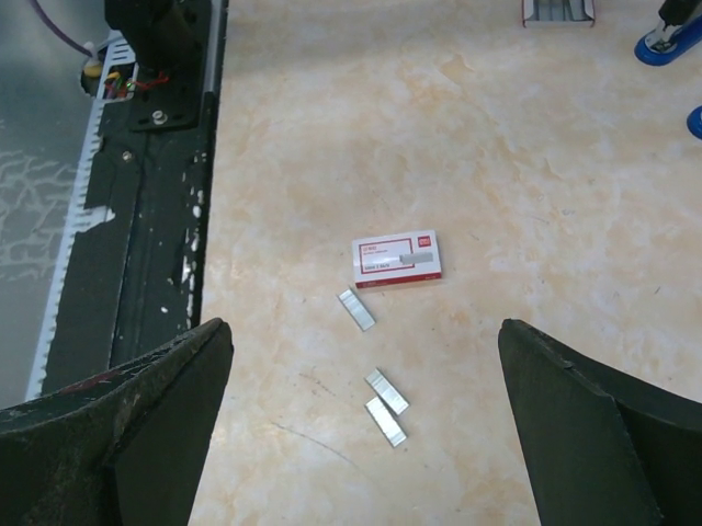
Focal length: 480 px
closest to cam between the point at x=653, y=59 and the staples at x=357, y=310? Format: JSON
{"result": "staples at x=357, y=310"}
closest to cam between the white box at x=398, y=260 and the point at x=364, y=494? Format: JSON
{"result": "point at x=364, y=494"}
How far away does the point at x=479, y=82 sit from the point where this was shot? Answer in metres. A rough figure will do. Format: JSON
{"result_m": 0.46}
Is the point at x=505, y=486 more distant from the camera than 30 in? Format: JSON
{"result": false}
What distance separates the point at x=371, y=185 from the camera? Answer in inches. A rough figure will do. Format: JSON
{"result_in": 17}
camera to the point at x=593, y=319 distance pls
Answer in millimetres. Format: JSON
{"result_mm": 344}
